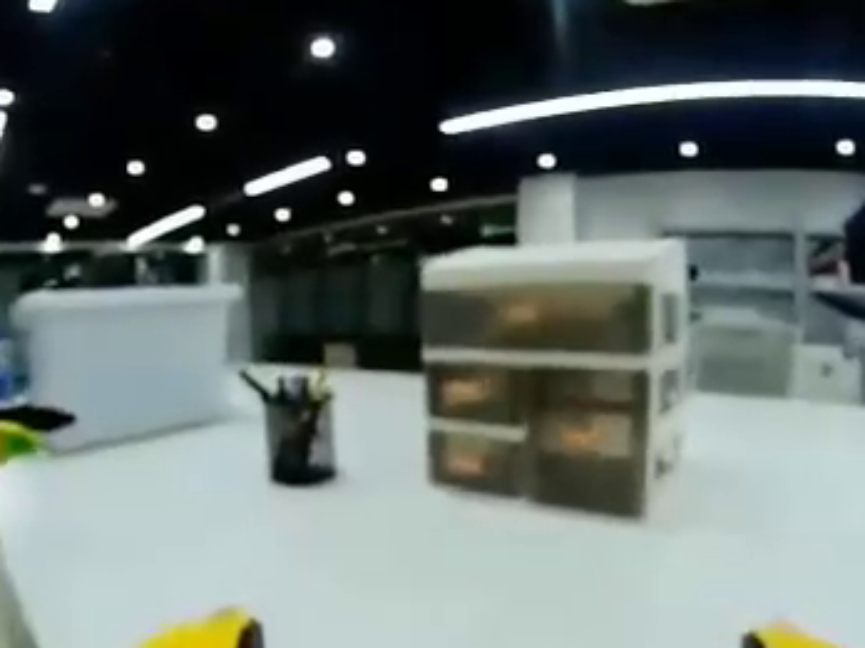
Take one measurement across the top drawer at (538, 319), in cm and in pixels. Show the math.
True span: about 5.4 cm
Opposite edges: (538, 286), (538, 348)
Span in the image = 348 - 286 = 62 px
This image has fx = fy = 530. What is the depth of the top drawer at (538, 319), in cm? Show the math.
Depth = focal length * true span / span in the image = 530 * 5.4 / 62 = 46.2 cm
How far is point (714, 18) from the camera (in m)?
2.502
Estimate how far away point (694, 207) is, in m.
5.057
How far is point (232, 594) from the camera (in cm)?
30.8
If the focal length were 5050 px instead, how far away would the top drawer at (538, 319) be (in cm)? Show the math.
Depth = focal length * true span / span in the image = 5050 * 5.4 / 62 = 439.8 cm
